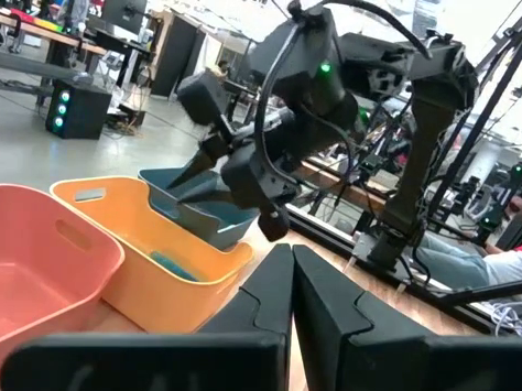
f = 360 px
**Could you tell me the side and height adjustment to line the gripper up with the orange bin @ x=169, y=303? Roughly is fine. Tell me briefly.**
About 0.09 meters left and 0.13 meters down.

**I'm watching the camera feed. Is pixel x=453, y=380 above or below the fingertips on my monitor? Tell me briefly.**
In the photo, pixel x=453, y=380 is below the fingertips.

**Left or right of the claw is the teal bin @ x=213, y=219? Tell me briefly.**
That's left.

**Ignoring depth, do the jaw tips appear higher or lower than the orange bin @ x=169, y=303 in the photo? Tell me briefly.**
In the photo, the jaw tips appear higher than the orange bin @ x=169, y=303.

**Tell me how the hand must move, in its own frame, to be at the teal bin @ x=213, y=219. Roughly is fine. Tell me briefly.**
You'd move 0.08 meters left, 0.12 meters down and 0.32 meters forward.

